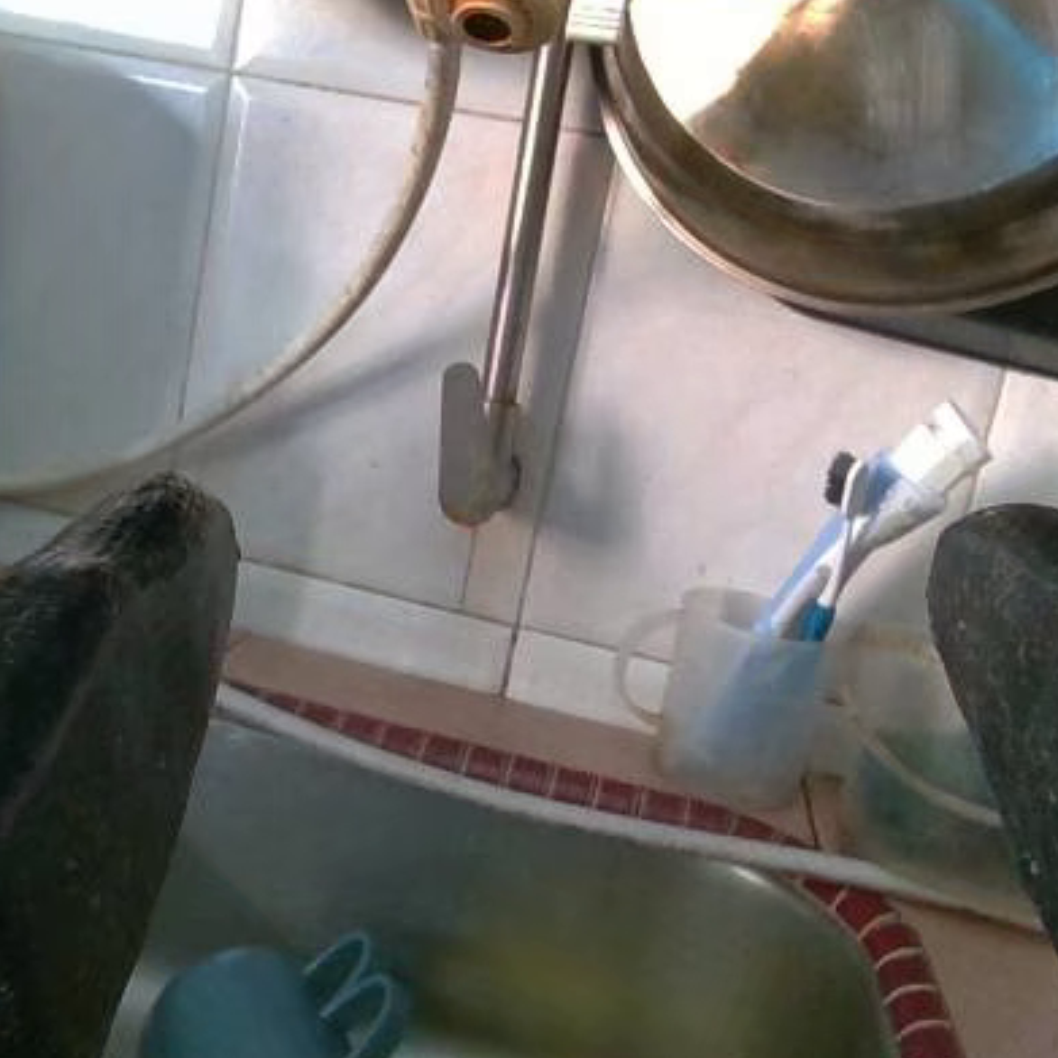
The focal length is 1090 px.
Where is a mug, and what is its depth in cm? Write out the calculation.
Location: (263, 1045)
Opposite edges: (144, 1035), (399, 1035)
Apparent size = 399 - 144 = 255 px
Physical size ~ 10.0 cm
Depth = focal length * physical size / apparent size = 1090 * 10.0 / 255 = 42.7 cm
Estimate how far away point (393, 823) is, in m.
0.47
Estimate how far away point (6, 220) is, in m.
0.56
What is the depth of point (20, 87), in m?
0.56
